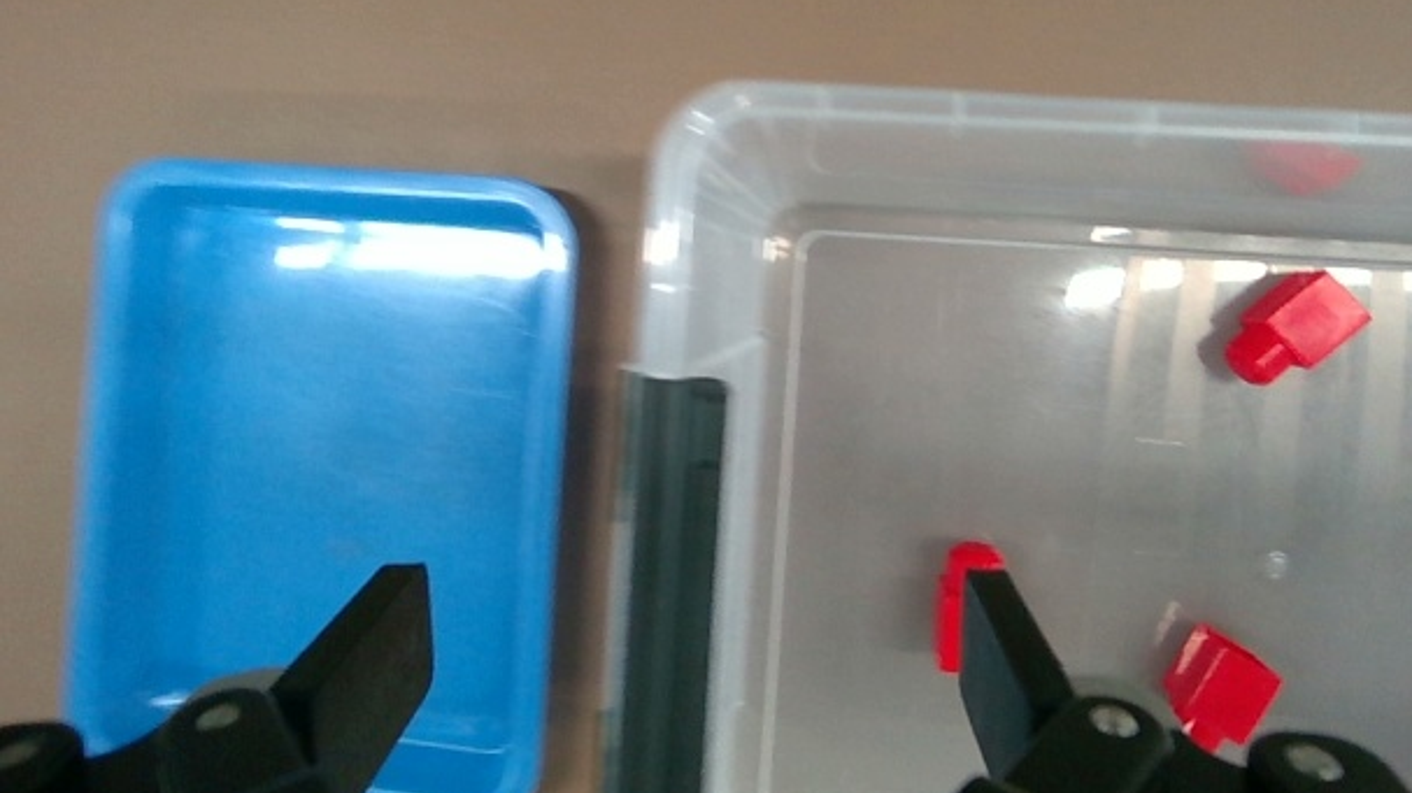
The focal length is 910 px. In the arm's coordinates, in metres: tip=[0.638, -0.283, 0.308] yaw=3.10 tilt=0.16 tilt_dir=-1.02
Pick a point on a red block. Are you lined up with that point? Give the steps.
Red block: pixel (1222, 687)
Where the gripper would land: (788, 426)
Gap right in the picture ~ 0.202 m
Gap up in the picture ~ -0.120 m
Picture right, in the arm's axes = (cos(yaw), sin(yaw)) = (cos(3.10), sin(3.10)) = (-0.999, 0.042)
Picture up, in the arm's axes = (-sin(yaw), cos(yaw)) = (-0.042, -0.999)
Move = gap right * picture right + gap up * picture up = 0.202 * (-0.999, 0.042) + (-0.120) * (-0.042, -0.999) = (-0.197, 0.128) m
Goal = tip + move = (0.638, -0.283) + (-0.197, 0.128) = (0.441, -0.155) m
Distance to move = sqrt((-0.197)**2 + 0.128**2) = 0.235 m
Lined up (within 0.02 m)? 0.235 >= 0.02, so no
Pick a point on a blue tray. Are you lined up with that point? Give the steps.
Blue tray: pixel (329, 391)
Where the gripper would land: (788, 426)
Gap right in the picture ~ -0.253 m
Gap up in the picture ~ 0.019 m
Picture right, in the arm's axes = (cos(yaw), sin(yaw)) = (cos(3.10), sin(3.10)) = (-0.999, 0.042)
Picture up, in the arm's axes = (-sin(yaw), cos(yaw)) = (-0.042, -0.999)
Move = gap right * picture right + gap up * picture up = -0.253 * (-0.999, 0.042) + 0.019 * (-0.042, -0.999) = (0.252, -0.030) m
Goal = tip + move = (0.638, -0.283) + (0.252, -0.030) = (0.890, -0.313) m
Distance to move = sqrt(0.252**2 + (-0.030)**2) = 0.254 m
Lined up (within 0.02 m)? 0.254 >= 0.02, so no
